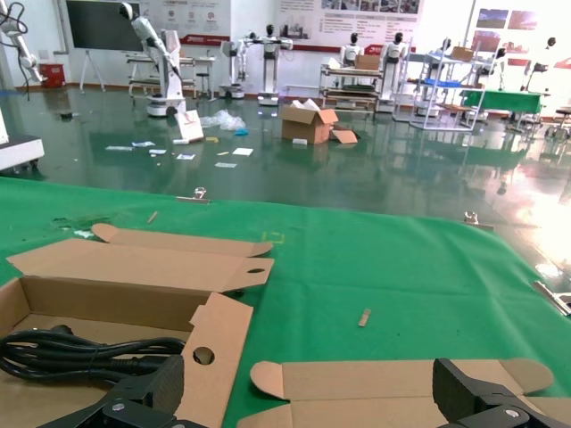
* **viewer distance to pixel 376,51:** 534.7 cm
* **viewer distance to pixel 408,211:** 265.2 cm
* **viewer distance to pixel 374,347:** 40.6 cm
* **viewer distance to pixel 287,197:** 278.4 cm
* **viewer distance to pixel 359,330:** 42.9 cm
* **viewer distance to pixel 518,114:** 557.5 cm
